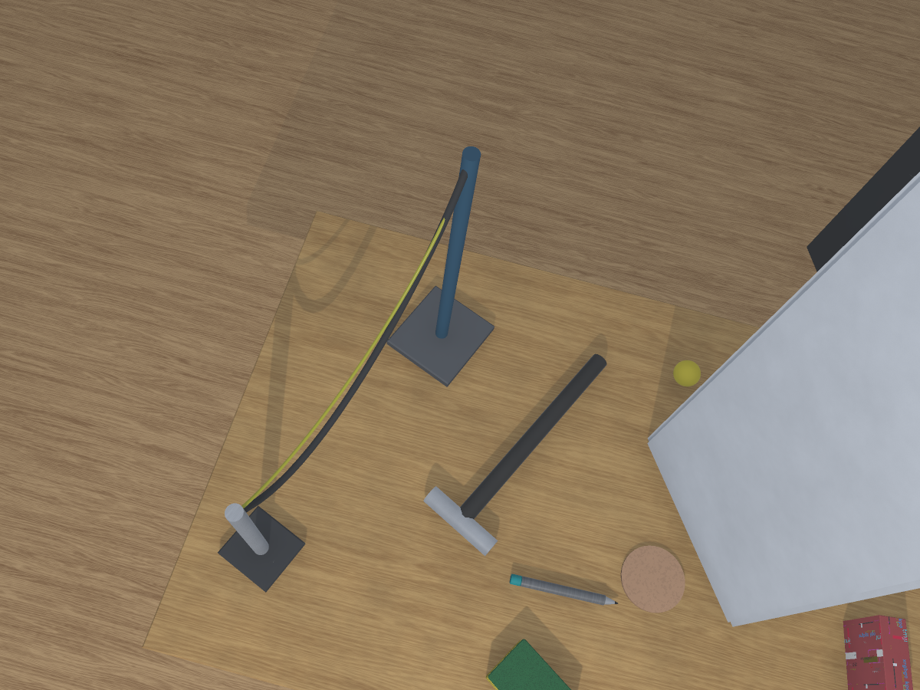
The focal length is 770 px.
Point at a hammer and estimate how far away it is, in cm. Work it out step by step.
Location: (510, 463)
Opposite edges: (454, 527), (604, 359)
Apparent size = sqrt((604 - 454)^2 + (527 - 359)^2) = 225 px
Physical size: about 33.5 cm
Depth = focal length * physical size / apparent size = 770 * 33.5 / 225 = 114.6 cm
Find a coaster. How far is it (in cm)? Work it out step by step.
Location: (652, 579)
Opposite edges: (653, 546), (653, 612)
Apparent size = 612 - 546 = 66 px
Physical size: about 8.6 cm
Depth = focal length * physical size / apparent size = 770 * 8.6 / 66 = 100.3 cm
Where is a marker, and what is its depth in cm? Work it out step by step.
Location: (560, 589)
Opposite edges: (510, 578), (617, 603)
Apparent size = sqrt((617 - 510)^2 + (603 - 578)^2) = 110 px
Physical size: about 14.6 cm
Depth = focal length * physical size / apparent size = 770 * 14.6 / 110 = 102.2 cm
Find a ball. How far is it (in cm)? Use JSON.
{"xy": [687, 373], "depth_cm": 114.0}
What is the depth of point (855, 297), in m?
0.651
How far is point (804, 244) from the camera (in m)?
2.365
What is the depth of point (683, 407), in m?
1.001
